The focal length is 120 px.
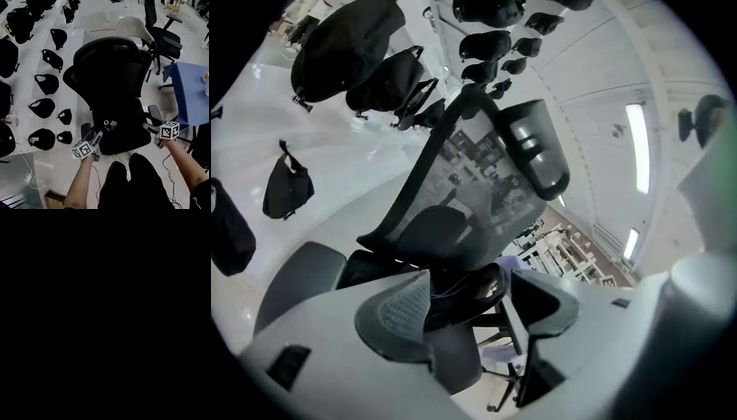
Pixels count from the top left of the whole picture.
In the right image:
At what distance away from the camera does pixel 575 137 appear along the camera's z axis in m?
1.98

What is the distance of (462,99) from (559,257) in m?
4.87

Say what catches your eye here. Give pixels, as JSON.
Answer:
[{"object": "bag", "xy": [456, 296]}]

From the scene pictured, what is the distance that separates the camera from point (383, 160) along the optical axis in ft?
3.19

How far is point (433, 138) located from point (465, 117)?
0.292 ft

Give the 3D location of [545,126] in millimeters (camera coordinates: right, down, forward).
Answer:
(211, -248, 294)

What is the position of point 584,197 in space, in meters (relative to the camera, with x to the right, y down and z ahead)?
(3.412, -0.384, 3.054)

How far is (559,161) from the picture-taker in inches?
14.63

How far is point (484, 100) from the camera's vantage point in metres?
0.24

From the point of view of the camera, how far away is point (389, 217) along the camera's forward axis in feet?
0.87

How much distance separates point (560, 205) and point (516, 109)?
5779mm

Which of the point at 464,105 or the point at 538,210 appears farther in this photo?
the point at 538,210

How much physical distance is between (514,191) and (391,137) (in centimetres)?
69.4

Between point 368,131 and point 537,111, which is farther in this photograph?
point 368,131

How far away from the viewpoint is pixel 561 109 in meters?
1.75

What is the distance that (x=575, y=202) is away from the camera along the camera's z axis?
144.76 inches

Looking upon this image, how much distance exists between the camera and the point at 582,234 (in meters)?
3.58

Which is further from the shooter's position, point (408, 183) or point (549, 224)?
point (549, 224)
